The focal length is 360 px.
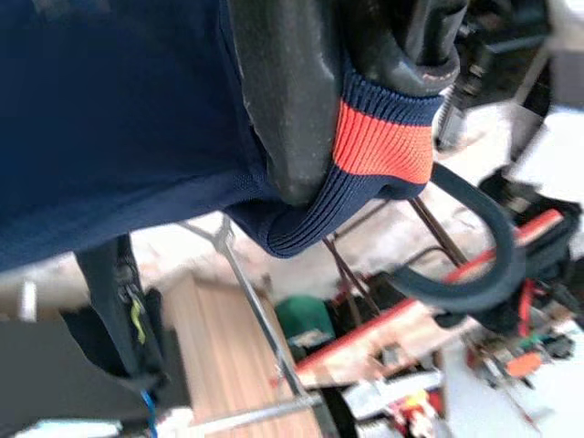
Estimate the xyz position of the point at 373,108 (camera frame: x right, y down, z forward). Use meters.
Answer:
(0.014, -0.020, 0.063)

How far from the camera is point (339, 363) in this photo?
1.048 m

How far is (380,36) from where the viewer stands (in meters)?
0.060

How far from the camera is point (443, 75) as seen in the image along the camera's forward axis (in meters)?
0.062

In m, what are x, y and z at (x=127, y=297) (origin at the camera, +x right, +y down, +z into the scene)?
(-0.318, 0.138, 0.699)

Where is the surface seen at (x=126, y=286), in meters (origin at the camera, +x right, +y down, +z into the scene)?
(-0.324, 0.120, 0.707)

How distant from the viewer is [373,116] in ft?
0.208

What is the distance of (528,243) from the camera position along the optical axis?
0.974 meters

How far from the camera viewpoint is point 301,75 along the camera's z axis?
2.49 inches

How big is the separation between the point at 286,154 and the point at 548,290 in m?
1.212

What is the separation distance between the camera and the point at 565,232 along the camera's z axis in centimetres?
95.3

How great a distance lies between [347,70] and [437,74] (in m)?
0.015

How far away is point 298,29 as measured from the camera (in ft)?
0.206

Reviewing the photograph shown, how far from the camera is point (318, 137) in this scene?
6.5 cm

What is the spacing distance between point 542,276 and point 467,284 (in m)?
1.129
